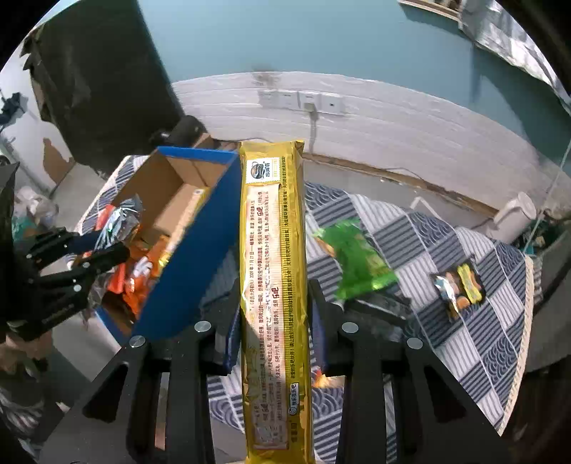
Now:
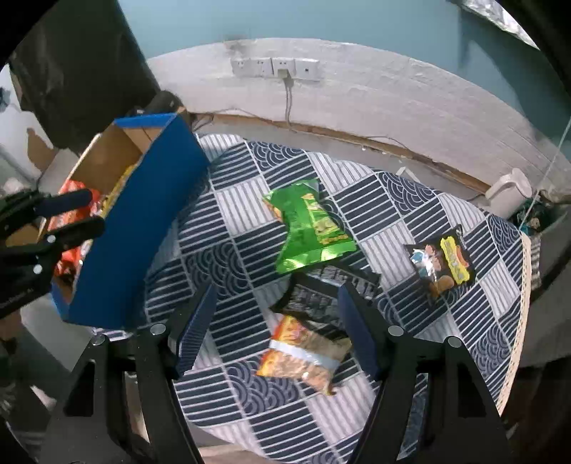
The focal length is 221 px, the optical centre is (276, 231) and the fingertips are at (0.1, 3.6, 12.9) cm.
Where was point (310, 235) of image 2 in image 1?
[363, 269]
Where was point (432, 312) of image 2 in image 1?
[451, 327]
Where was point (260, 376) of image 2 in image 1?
[316, 388]
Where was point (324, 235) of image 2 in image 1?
[374, 269]
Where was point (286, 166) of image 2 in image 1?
[332, 206]
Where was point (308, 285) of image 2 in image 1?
[357, 309]
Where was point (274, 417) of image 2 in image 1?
[326, 423]
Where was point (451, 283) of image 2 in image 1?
[466, 303]
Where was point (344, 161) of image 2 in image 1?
[379, 202]
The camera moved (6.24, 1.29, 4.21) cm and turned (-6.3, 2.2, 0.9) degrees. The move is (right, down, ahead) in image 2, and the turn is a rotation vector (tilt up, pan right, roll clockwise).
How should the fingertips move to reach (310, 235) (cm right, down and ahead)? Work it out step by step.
Match in image 1: (363, 269)
Lens distortion: too large to triangulate
Estimated depth ≈ 21.5 cm
Right of the camera = (x - centre x) · depth / focal length = (310 - 276) · 21.5 / 221 = 3.3 cm
Down from the camera = (y - centre y) · depth / focal length = (235 - 231) · 21.5 / 221 = 0.4 cm
Offset = (right, down, depth) - fingertips = (3.3, 0.4, 21.5) - (0.1, 3.6, 12.9) = (3.2, -3.2, 8.6) cm
Would closing now pinch that exact spot? no
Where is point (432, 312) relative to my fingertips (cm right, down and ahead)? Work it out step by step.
Match in image 1: (451, 327)
Lens distortion: too large to triangulate
Estimated depth ≈ 22.1 cm
Right of the camera ≈ 20.4 cm
Down from the camera ≈ 10.6 cm
Offset = (right, down, depth) - fingertips = (20.4, 10.6, 22.1) - (0.1, 3.6, 12.9) = (20.3, 7.0, 9.2) cm
Would closing now pinch that exact spot? no
